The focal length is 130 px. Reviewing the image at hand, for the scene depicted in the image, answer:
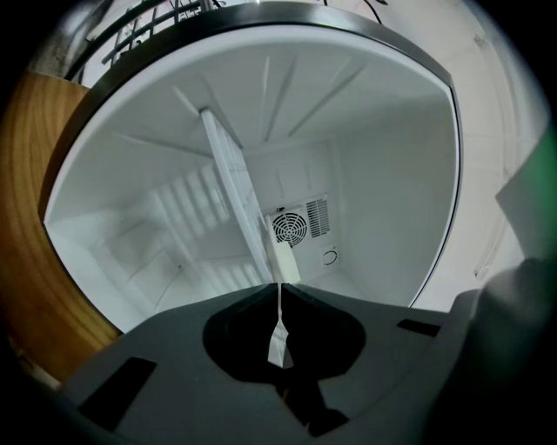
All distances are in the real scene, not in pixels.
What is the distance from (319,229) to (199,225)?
11.64 inches

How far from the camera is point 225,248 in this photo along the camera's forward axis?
12.54 inches

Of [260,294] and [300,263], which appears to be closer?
[260,294]

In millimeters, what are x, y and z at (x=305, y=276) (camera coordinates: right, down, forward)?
(85, 168, 390)

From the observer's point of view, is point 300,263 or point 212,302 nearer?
point 212,302

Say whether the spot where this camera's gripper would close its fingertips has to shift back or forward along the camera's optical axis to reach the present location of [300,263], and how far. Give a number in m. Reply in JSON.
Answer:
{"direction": "forward", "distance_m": 0.254}

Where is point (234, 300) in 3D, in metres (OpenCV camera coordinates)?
(-0.027, 0.047, 0.072)

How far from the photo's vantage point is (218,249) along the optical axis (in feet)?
1.039

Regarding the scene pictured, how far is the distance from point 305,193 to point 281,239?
0.125 m

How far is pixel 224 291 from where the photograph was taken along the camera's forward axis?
37.9 cm

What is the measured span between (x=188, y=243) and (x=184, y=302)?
14.8 centimetres

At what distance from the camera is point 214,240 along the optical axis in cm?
30.5

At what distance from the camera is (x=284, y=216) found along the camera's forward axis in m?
0.300

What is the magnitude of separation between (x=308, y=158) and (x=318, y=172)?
0.037 m

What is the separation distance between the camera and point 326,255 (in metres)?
0.365

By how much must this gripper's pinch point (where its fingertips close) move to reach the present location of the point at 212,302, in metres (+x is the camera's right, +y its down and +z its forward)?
(-0.047, -0.006, -0.043)

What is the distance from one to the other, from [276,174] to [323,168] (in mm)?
103

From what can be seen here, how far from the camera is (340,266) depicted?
1.264 ft

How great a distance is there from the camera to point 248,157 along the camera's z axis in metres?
0.243

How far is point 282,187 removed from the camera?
10.80 inches

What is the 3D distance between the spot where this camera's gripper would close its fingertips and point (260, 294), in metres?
0.034

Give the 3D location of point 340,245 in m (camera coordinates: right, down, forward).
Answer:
(0.179, 0.064, 0.355)

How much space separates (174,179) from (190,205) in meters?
0.068
